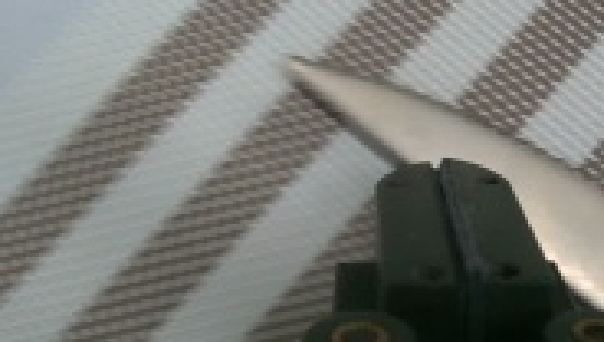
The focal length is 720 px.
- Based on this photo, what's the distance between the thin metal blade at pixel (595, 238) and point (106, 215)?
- roughly 79 mm
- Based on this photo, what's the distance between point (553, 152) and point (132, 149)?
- roughly 72 mm
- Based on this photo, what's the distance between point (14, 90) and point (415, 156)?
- roughly 72 mm
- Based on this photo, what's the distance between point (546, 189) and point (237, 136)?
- roughly 52 mm
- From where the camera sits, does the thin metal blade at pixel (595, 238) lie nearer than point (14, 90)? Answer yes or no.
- yes
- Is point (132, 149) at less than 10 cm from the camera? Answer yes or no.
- no
